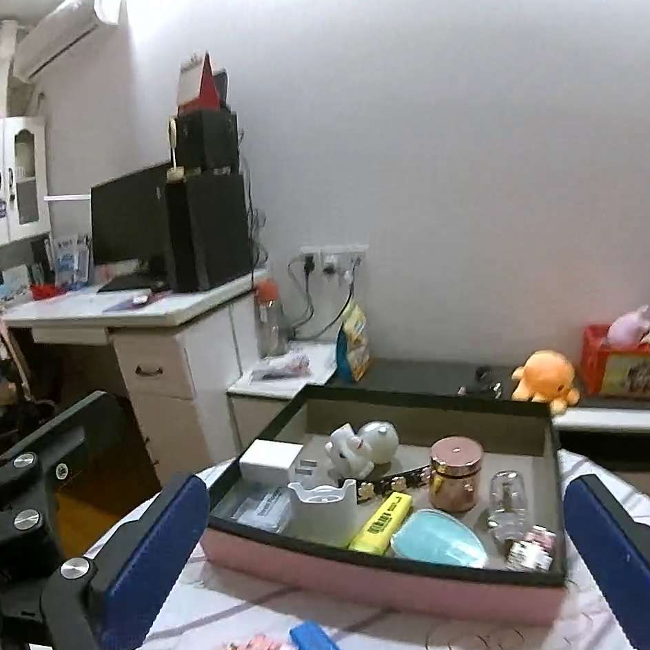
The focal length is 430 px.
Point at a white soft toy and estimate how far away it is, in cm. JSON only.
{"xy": [347, 449], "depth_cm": 38.6}
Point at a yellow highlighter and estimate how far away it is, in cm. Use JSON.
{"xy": [374, 536], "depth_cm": 31.0}
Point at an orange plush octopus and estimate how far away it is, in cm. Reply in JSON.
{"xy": [546, 378], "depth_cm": 107.5}
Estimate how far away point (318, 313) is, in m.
1.479
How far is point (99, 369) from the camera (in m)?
2.014
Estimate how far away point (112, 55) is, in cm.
128.2
